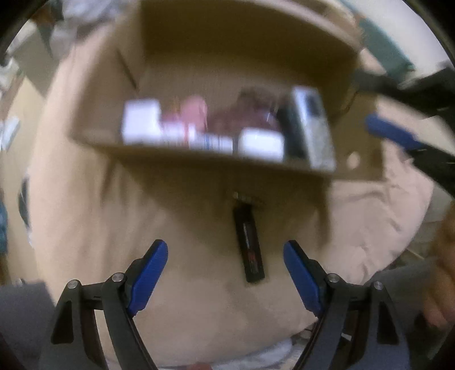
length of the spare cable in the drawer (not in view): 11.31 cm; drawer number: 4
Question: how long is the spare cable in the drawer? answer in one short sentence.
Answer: the spare cable is 11.31 cm long.

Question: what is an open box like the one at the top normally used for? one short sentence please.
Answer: it's normally used for holding and storing things.

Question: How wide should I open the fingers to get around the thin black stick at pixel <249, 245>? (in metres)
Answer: 0.021 m

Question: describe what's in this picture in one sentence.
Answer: a black gripper with blue-tipped fingers is held over a pale surface with a small dark stick-like object on it, next to an open box holding assorted items.

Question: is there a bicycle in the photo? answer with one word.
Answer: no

